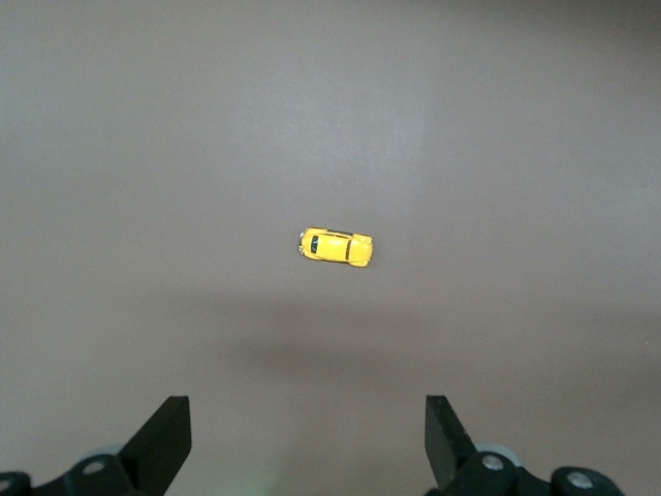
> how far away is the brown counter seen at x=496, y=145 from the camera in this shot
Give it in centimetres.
59.6
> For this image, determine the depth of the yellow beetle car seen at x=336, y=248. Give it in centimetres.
58.1
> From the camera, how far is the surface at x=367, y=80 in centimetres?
58.0
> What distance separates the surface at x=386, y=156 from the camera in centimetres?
59.5
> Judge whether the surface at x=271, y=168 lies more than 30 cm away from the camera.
Yes.
